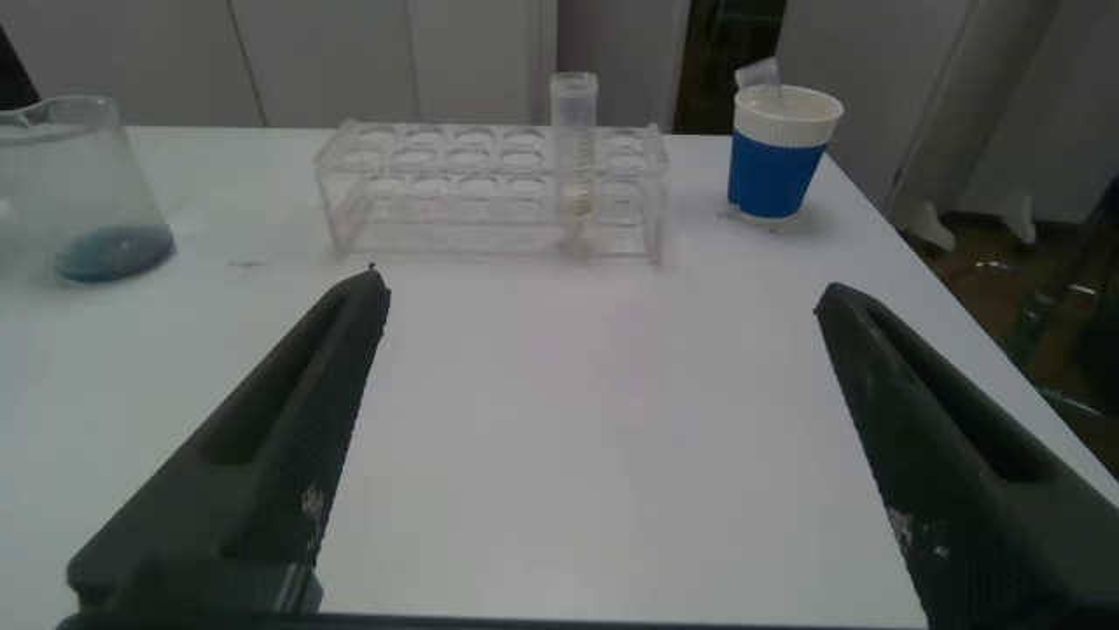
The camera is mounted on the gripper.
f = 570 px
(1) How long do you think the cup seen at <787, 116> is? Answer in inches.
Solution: 4.0 inches.
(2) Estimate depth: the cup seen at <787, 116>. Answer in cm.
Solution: 43.3 centimetres.
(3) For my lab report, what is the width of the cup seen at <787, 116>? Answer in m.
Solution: 0.064 metres.
